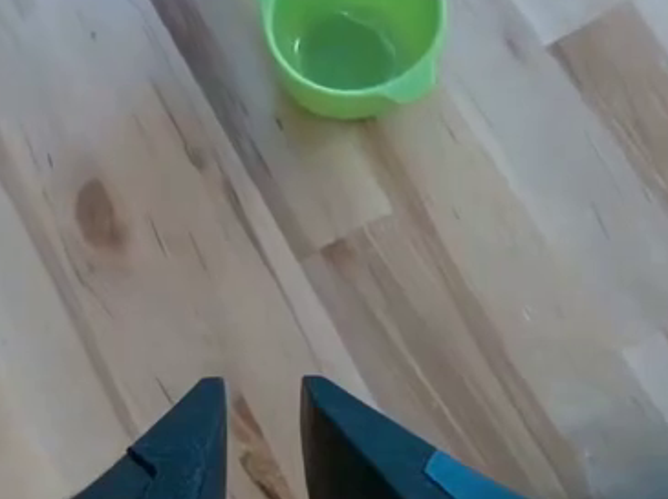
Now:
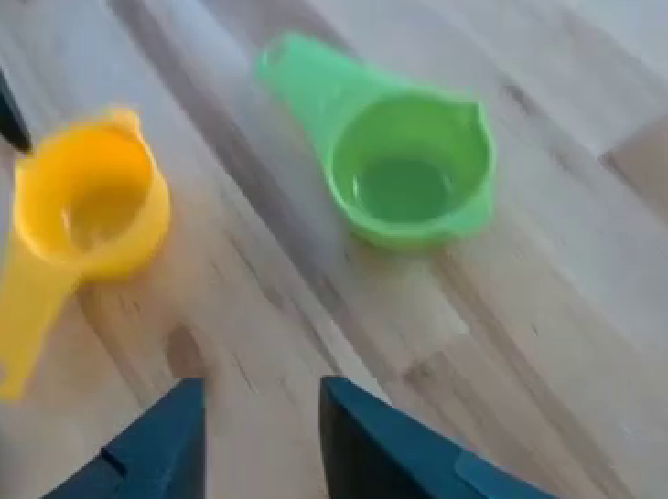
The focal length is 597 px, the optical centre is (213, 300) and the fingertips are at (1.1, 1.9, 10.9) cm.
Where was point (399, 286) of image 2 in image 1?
[327, 155]
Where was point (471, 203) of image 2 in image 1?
[414, 74]
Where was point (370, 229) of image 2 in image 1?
[306, 93]
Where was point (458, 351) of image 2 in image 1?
[379, 231]
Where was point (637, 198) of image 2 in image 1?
[577, 90]
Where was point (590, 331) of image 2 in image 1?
[509, 221]
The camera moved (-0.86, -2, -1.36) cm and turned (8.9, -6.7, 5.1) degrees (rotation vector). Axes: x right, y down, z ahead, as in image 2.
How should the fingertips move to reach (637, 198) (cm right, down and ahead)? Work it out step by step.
Same point in image 1: (577, 90)
Lens distortion: small
Without the rotation = (577, 90) rotated by (-8.9, 6.7, -5.1) degrees = (642, 142)
Disparity in y = 142 − 198 = -56 px
Pixels from centre = 142 − 300 = -158 px
Depth = (focal length × move down − pixels from centre × move ahead) / disparity = (597 × (-2) − (-158) × (-1.36)) / (-56) = (-1194 − 214.88) / (-56) = -1408.88 / (-56) = 25.2 cm
Right of the camera ≈ 18.1 cm
Down from the camera ≈ -4.3 cm
From the fingertips = (right, down, depth) − fingertips = (18.1, -4.3, 25.2) − (1.1, 1.9, 10.9) = (17.0, -6.2, 14.3) cm
Would the fingertips close on that exact spot? no
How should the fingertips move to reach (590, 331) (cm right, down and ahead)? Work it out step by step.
Same point in image 1: (509, 221)
Lens distortion: small
Without the rotation = (509, 221) rotated by (-8.9, 6.7, -5.1) degrees = (593, 281)
Disparity in y = 281 − 331 = -50 px
Pixels from centre = 281 − 300 = -19 px
Depth = (focal length × move down − pixels from centre × move ahead) / disparity = (597 × (-2) − (-19) × (-1.36)) / (-50) = (-1194 − 25.84) / (-50) = -1219.84 / (-50) = 24.4 cm
Right of the camera ≈ 15.6 cm
Down from the camera ≈ 1.3 cm
From the fingertips = (right, down, depth) − fingertips = (15.6, 1.3, 24.4) − (1.1, 1.9, 10.9) = (14.5, -0.6, 13.5) cm
Would the fingertips close on that exact spot? no
